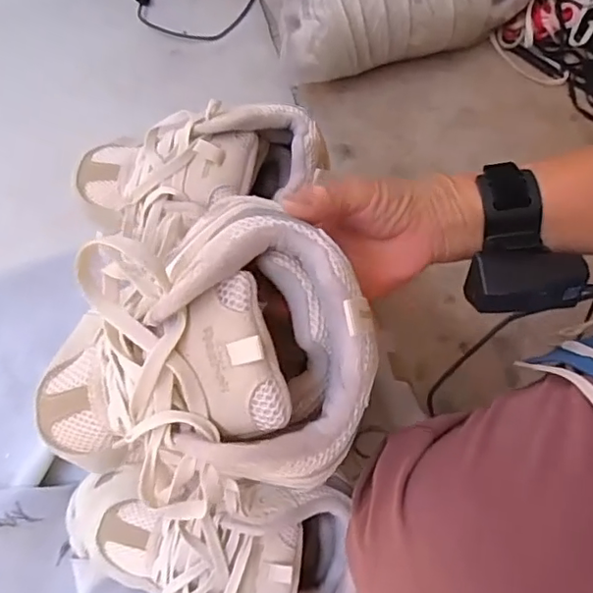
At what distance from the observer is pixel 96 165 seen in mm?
475

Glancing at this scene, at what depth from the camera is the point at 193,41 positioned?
90.8 centimetres

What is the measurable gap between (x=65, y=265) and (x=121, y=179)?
366 millimetres

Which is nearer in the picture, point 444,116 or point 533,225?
point 533,225

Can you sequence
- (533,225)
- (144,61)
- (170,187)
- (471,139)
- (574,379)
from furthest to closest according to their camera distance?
1. (144,61)
2. (471,139)
3. (170,187)
4. (533,225)
5. (574,379)

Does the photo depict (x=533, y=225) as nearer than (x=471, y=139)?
Yes

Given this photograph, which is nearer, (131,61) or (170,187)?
(170,187)

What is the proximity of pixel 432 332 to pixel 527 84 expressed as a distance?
434 millimetres

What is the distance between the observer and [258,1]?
88.6 cm

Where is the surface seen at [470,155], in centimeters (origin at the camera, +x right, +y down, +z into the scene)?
(25.9, -20.9, 81.4)

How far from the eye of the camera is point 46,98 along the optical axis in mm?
891

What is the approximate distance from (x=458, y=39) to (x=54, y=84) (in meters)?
0.626

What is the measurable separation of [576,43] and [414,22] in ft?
0.970

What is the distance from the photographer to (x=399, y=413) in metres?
0.685

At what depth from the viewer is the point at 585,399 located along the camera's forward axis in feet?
0.921

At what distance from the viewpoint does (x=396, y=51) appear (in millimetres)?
796

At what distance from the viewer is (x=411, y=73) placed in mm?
858

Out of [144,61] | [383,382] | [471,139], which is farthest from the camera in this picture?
[144,61]

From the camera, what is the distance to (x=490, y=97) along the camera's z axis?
2.755 ft

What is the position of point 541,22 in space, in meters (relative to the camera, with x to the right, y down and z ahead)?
(0.389, -0.436, 0.845)

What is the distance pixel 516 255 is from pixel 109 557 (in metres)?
0.379

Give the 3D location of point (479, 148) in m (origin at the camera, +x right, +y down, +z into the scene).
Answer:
(0.273, -0.220, 0.815)

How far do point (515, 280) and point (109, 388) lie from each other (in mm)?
232
